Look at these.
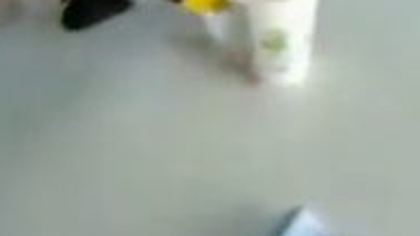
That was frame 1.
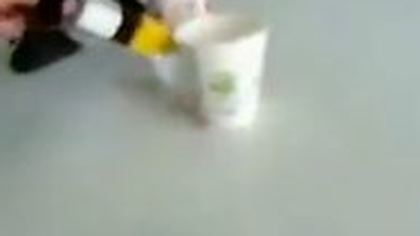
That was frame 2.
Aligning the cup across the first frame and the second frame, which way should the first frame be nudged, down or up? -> Down
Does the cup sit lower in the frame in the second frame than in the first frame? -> Yes
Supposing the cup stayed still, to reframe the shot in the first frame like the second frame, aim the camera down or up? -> Up
